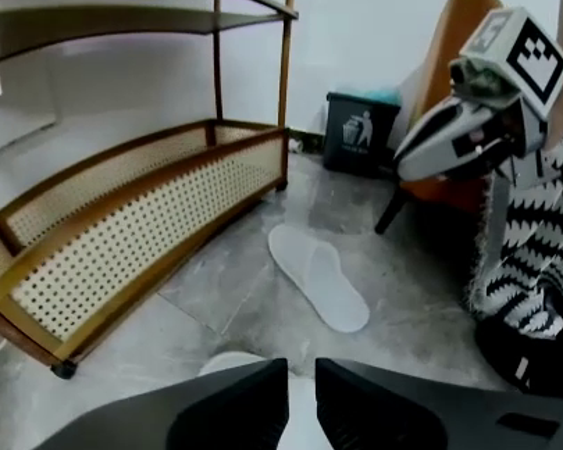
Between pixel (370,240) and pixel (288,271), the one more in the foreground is pixel (288,271).
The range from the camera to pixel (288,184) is 0.68 meters.
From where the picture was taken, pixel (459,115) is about 0.15 meters away.
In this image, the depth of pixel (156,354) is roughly 0.26 meters.
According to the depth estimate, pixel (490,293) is 0.32 meters from the camera.
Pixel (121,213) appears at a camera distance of 0.25 meters.
